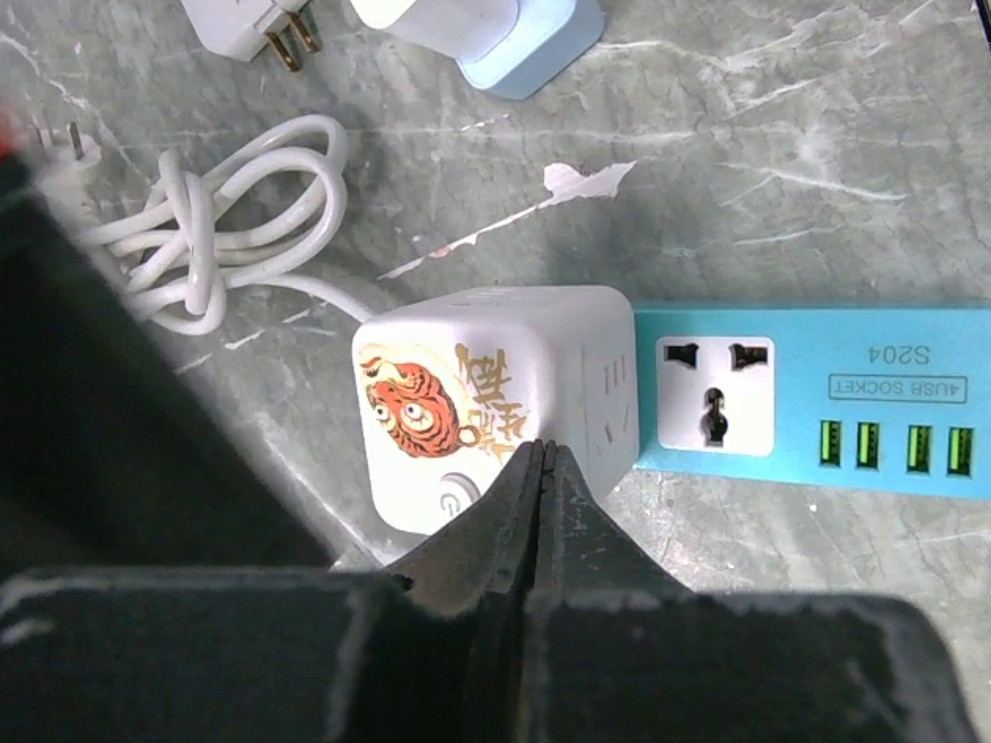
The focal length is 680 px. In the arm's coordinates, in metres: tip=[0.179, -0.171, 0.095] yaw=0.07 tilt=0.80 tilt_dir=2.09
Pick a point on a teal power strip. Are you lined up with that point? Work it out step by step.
Teal power strip: pixel (894, 386)
Where the gripper would land if it went straight down: (601, 421)
Gap right in the image: about 0.069 m
Gap up in the image: about 0.009 m
Image right, in the arm's axes = (cos(yaw), sin(yaw)) = (cos(0.07), sin(0.07)) = (0.998, 0.070)
Image up, in the arm's axes = (-sin(yaw), cos(yaw)) = (-0.070, 0.998)
Move = gap right * image right + gap up * image up = 0.069 * (0.998, 0.070) + 0.009 * (-0.070, 0.998) = (0.068, 0.014) m
New position = tip + move = (0.179, -0.171) + (0.068, 0.014) = (0.247, -0.157) m
Length of the move = sqrt(0.068^2 + 0.014^2) = 0.069 m
Lined up (within 0.02 m)? 0.069 >= 0.02, so no
